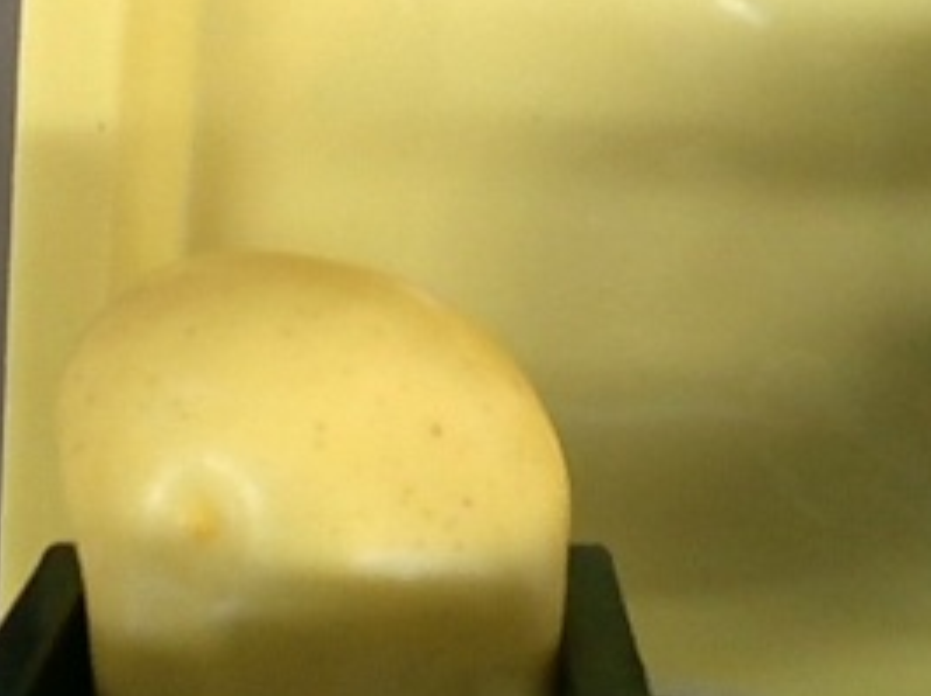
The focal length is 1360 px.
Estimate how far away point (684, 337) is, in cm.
24.5
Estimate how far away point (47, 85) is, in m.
0.205
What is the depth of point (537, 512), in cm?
12.7
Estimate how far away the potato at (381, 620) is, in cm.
12.8
